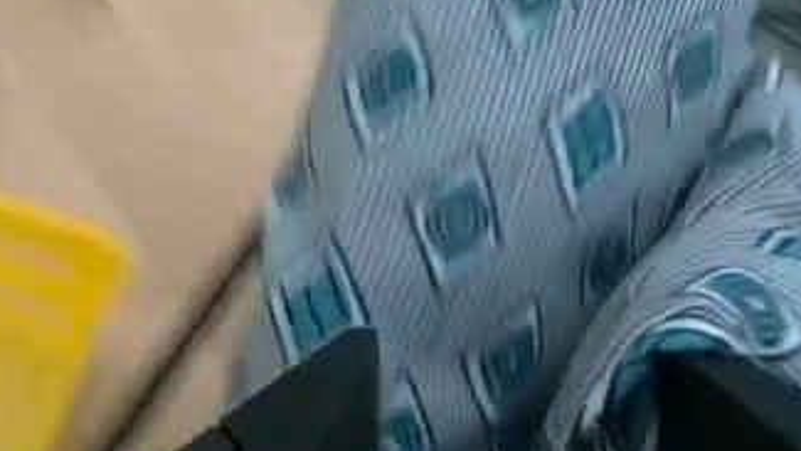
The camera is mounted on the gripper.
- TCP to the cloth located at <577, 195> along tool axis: 4 centimetres.
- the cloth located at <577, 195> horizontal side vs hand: Right.
